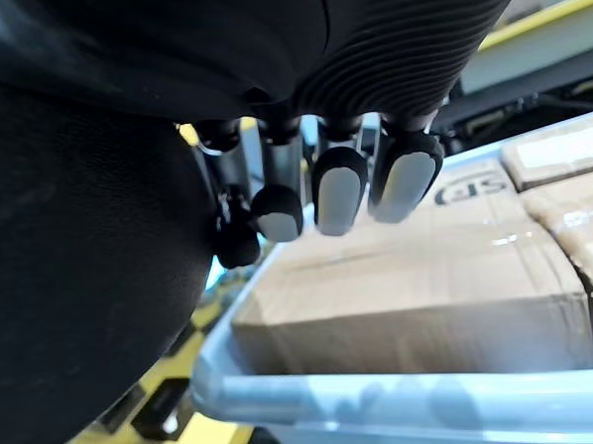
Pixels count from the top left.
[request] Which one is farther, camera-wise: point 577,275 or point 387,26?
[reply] Point 577,275.
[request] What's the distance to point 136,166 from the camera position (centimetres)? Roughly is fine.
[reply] 6 centimetres.
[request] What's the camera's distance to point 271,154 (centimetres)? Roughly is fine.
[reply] 10 centimetres.
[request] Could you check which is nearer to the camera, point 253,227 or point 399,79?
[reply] Point 399,79.
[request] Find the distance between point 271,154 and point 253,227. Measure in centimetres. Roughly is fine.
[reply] 3 centimetres.
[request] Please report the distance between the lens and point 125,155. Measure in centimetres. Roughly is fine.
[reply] 6 centimetres.
